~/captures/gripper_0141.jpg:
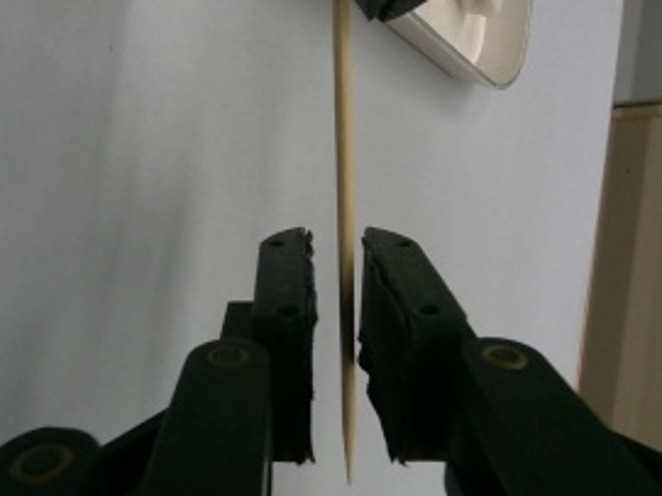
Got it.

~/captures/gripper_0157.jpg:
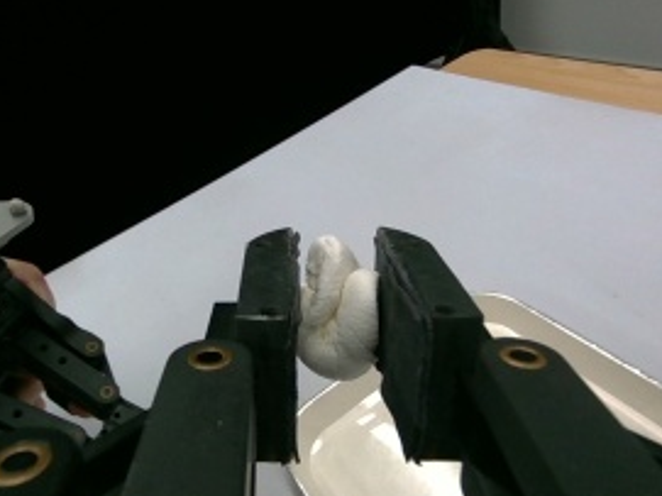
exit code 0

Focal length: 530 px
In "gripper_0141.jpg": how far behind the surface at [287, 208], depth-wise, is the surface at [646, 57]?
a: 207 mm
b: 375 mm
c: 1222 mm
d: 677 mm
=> c: 1222 mm
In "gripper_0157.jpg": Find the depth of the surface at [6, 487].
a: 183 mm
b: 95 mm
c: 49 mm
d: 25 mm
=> c: 49 mm
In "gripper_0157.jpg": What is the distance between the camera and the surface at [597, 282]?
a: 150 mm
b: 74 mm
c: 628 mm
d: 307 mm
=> d: 307 mm
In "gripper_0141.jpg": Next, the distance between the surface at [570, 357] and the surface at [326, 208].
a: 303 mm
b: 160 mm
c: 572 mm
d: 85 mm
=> a: 303 mm
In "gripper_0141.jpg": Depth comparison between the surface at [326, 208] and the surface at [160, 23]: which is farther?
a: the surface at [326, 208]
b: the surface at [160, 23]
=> a: the surface at [326, 208]
